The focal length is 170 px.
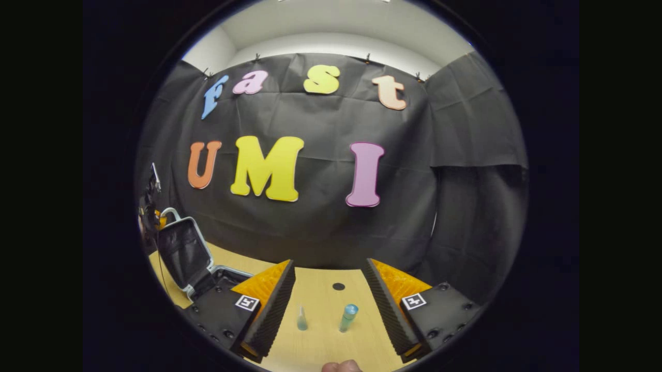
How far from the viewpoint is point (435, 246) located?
0.763 metres

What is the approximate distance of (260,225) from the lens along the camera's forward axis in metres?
0.776

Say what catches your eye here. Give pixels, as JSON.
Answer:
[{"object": "wooden table", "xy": [320, 341]}]

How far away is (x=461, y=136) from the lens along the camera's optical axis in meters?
0.571

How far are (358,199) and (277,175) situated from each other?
38.2 cm

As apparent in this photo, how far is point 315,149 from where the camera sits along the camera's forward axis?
72.0 centimetres

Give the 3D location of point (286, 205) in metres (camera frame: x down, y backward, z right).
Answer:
(0.019, -0.758, -0.189)

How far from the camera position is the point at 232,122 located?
2.273 ft

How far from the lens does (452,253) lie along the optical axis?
64.2 centimetres

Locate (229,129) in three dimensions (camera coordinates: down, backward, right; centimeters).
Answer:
(-42.3, -70.1, -51.5)

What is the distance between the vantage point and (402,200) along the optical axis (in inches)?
30.12

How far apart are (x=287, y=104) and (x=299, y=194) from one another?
1.657 feet

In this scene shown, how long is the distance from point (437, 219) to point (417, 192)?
0.716ft

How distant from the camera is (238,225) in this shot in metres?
0.779

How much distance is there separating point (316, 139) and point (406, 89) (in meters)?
0.628
